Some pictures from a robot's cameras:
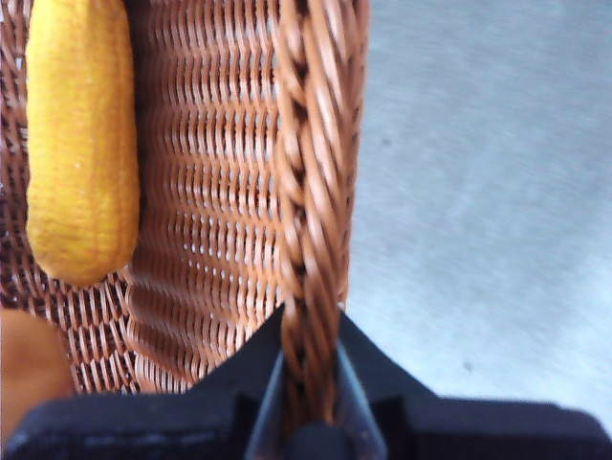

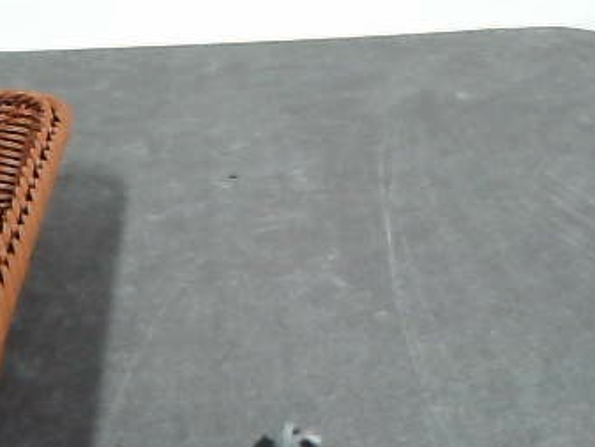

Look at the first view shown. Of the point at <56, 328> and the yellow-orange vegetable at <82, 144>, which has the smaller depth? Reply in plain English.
The nearer to the camera, of the point at <56, 328> and the yellow-orange vegetable at <82, 144>, is the yellow-orange vegetable at <82, 144>.
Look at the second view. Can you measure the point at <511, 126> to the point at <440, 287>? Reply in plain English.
The 3D distance between the point at <511, 126> and the point at <440, 287> comes to 22.0 cm.
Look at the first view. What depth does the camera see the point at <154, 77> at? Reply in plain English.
The range from the camera to the point at <154, 77> is 20.0 cm.
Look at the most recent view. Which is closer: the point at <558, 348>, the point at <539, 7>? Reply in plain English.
Of the point at <558, 348> and the point at <539, 7>, the lower depth value goes to the point at <558, 348>.
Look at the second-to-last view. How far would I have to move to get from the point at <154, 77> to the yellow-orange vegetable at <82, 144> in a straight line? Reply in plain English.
The real-world distance between the point at <154, 77> and the yellow-orange vegetable at <82, 144> is approximately 4.5 cm.
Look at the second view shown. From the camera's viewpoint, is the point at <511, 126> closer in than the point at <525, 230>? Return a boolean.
false
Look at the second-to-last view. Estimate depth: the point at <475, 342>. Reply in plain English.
As far as I can tell, the point at <475, 342> is 30.2 cm from the camera.
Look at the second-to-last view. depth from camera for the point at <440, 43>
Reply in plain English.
The range from the camera to the point at <440, 43> is 29.6 cm.
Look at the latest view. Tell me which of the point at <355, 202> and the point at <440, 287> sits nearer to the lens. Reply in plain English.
For the point at <355, 202> versus the point at <440, 287>, closer to the camera is the point at <440, 287>.
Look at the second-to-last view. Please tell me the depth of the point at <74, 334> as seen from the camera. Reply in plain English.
Looking through the camera, the point at <74, 334> is about 23.3 cm away.
